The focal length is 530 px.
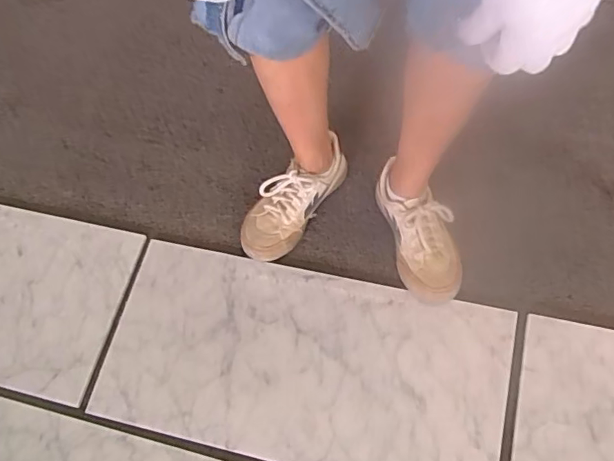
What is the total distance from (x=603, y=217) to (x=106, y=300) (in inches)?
32.52

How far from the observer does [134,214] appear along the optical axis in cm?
94.7

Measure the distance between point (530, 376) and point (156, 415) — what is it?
55.8cm

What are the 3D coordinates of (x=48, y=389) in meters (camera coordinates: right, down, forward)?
(-0.404, 0.250, 0.795)

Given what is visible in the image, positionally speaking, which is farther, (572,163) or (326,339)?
(572,163)

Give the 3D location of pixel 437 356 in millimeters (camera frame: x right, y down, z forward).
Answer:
(197, 194, 791)

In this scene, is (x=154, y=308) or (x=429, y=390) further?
(x=154, y=308)

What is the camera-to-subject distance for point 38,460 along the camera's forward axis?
750 millimetres

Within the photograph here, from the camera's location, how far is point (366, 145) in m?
0.932

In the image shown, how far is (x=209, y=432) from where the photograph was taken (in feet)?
2.470

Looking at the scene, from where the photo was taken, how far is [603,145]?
956 mm

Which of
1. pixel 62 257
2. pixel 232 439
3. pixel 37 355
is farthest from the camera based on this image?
pixel 62 257

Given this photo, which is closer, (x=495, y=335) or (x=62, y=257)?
(x=495, y=335)

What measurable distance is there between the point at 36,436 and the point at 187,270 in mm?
345

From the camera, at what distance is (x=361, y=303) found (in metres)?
0.844

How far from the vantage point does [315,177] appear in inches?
33.60

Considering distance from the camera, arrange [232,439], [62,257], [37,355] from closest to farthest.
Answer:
[232,439] → [37,355] → [62,257]

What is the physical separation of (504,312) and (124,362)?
600 millimetres

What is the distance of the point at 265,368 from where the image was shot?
2.616 ft

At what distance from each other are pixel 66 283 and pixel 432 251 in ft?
1.980

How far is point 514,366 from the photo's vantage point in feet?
2.537

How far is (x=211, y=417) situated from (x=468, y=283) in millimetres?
452

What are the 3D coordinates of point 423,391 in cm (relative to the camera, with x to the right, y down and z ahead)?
(17.2, 24.1, 76.4)
